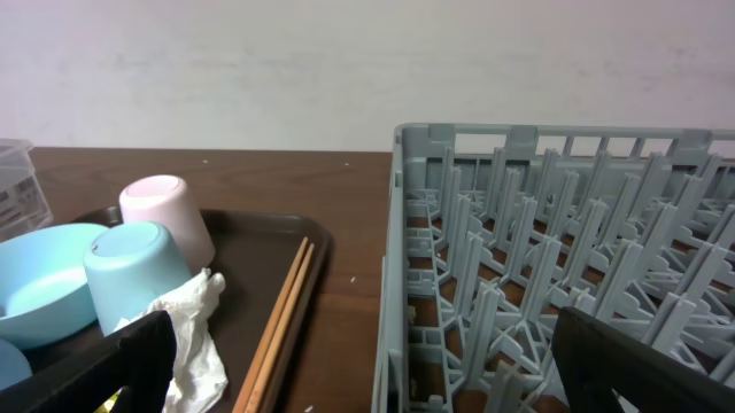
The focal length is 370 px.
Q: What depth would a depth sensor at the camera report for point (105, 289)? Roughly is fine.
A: 25 cm.
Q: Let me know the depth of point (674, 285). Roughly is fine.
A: 31 cm.
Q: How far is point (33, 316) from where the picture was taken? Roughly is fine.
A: 26 cm.
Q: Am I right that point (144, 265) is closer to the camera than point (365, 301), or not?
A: Yes.
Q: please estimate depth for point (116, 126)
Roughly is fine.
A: 62 cm.
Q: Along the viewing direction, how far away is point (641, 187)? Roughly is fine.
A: 37 cm.
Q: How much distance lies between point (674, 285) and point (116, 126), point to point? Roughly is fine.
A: 77 cm.
